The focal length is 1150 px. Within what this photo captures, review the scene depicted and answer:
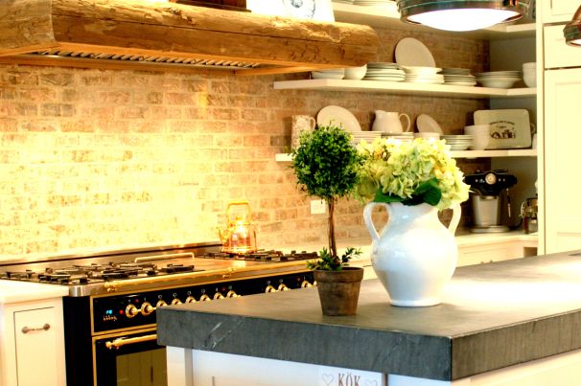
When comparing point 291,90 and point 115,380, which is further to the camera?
point 291,90

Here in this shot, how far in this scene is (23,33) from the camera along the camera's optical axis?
428cm

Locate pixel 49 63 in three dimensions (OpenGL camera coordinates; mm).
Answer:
(-987, 529, -4870)

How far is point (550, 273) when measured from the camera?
3848 millimetres

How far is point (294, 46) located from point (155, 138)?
79cm

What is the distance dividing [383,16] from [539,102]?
3.44ft

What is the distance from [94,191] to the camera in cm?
514

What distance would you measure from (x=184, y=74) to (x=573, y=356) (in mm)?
3079

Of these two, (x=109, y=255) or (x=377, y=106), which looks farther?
(x=377, y=106)

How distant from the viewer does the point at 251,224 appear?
226 inches

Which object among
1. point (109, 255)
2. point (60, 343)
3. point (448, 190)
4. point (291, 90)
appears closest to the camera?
point (448, 190)

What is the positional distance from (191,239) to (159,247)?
253mm

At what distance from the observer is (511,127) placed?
7.04m

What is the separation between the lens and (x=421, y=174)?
2.79 m

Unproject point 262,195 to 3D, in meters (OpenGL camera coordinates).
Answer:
(-0.14, -0.02, -5.92)

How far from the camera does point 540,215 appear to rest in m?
6.43

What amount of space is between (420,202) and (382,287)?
63 centimetres

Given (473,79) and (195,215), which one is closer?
(195,215)

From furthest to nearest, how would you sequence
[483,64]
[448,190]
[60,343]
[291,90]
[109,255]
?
[483,64]
[291,90]
[109,255]
[60,343]
[448,190]

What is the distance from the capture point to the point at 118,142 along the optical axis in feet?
17.2

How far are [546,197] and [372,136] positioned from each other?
109 cm

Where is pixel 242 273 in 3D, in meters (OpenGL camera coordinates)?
(-0.20, -0.34, -4.82)

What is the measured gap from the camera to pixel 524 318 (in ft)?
8.96
